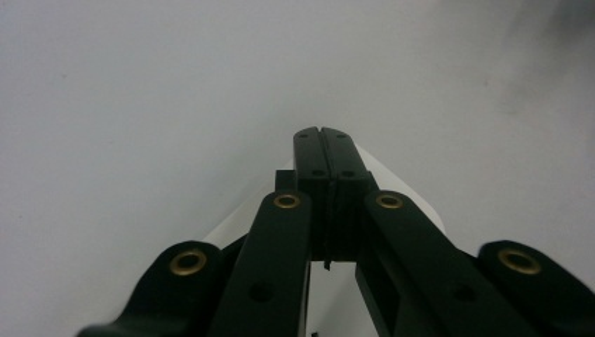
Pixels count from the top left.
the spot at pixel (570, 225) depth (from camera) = 150 millimetres
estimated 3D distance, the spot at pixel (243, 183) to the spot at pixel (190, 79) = 76 millimetres
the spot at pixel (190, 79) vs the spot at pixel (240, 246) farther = the spot at pixel (190, 79)
